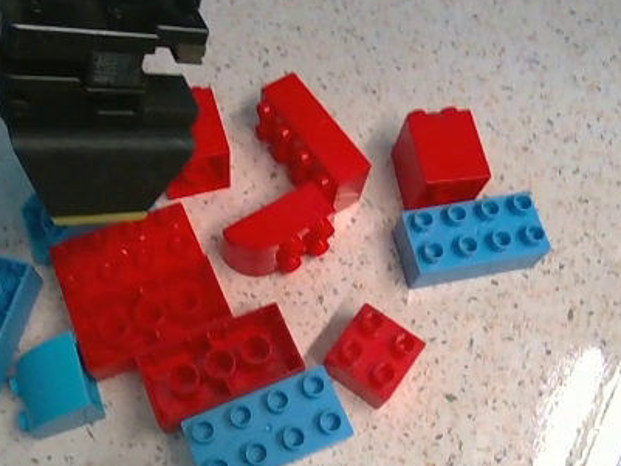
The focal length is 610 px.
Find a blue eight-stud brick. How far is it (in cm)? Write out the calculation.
Location: (267, 431)
Edge pixels: (192, 461), (339, 400)
Span in pixels = sqrt((339 - 192)^2 + (461 - 400)^2) = 159 px
Real span: about 6.4 cm
Depth = focal length * real span / span in pixels = 610 * 6.4 / 159 = 24.6 cm
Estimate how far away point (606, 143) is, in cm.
31.7
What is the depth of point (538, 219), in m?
0.278
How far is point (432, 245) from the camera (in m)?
0.269
